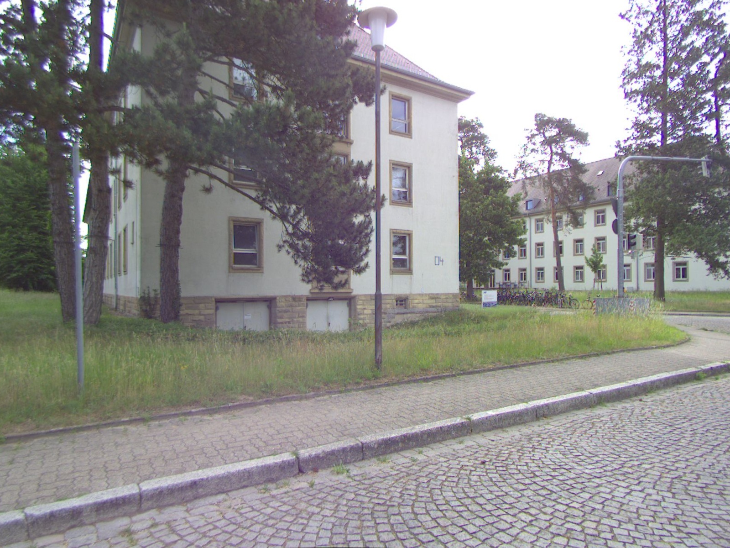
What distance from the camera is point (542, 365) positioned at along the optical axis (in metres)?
7.87

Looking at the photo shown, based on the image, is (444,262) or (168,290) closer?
(168,290)

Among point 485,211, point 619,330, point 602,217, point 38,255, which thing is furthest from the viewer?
point 602,217

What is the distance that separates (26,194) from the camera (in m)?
40.5

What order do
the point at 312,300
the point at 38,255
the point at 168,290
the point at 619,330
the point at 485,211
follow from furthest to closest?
the point at 38,255 → the point at 485,211 → the point at 312,300 → the point at 168,290 → the point at 619,330

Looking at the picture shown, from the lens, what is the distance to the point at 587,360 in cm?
839

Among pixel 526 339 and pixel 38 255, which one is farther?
pixel 38 255

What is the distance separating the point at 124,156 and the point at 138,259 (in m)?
9.36

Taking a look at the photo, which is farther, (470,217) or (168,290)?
(470,217)

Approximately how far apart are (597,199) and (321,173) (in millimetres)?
59333

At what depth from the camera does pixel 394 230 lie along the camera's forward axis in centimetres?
2370

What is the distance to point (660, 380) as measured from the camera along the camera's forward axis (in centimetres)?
763

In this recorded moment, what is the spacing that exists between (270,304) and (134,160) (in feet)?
38.9

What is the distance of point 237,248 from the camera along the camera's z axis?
1895cm

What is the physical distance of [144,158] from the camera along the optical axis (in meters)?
8.64

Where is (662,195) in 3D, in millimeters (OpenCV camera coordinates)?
(19425, -4908, 30474)

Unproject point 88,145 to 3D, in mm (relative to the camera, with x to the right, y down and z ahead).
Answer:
(-4969, -2203, 7836)

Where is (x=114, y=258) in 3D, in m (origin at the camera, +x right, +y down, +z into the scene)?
(-14.13, -0.86, 24.64)

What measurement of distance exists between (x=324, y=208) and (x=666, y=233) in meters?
26.0

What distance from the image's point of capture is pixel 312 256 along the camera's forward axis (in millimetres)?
12427

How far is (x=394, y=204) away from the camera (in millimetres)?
23544

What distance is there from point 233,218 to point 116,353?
1294 centimetres

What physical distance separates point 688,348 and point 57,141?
1326cm
